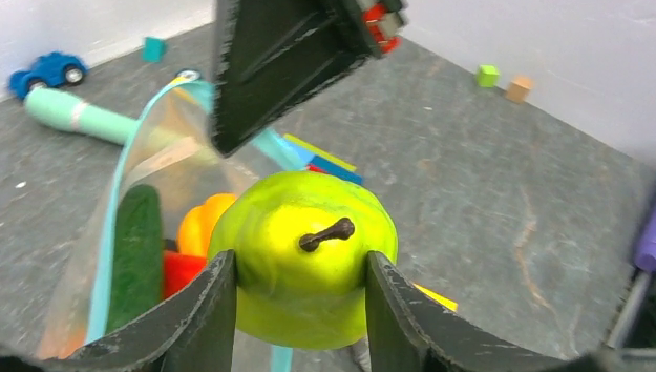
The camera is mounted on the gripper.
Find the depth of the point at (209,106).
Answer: 21cm.
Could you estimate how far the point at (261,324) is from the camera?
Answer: 14cm.
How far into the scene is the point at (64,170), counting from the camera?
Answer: 50cm.
